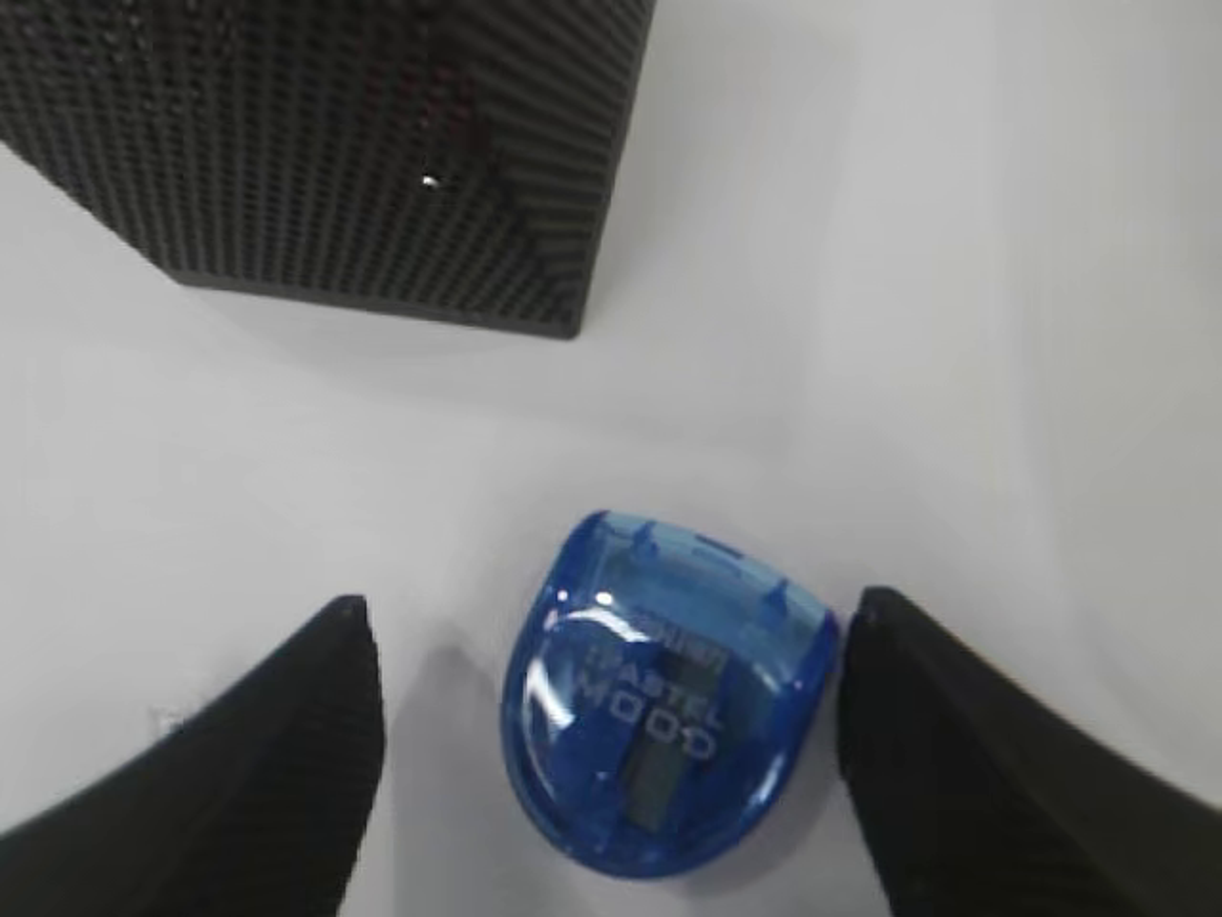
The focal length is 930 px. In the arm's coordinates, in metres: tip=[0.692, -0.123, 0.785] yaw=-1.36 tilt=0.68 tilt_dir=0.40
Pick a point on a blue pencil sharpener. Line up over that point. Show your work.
Blue pencil sharpener: pixel (669, 717)
Spot straight below the gripper: (605, 619)
Error right in the picture ≈ 0.009 m
Error up in the picture ≈ -0.012 m
Picture right, in the arm's axes = (cos(yaw), sin(yaw)) = (cos(-1.36), sin(-1.36)) = (0.209, -0.978)
Picture up, in the arm's axes = (-sin(yaw), cos(yaw)) = (0.978, 0.209)
Move = error right × picture right + error up × picture up = 0.009 × (0.209, -0.978) + (-0.012) × (0.978, 0.209) = (-0.010, -0.011) m
Target = tip + move = (0.692, -0.123) + (-0.010, -0.011) = (0.682, -0.134) m
Distance to move = √((-0.010)² + (-0.011)²) = 0.015 m
Lined up before moving (within 0.02 m)? 0.015 < 0.02, so yes
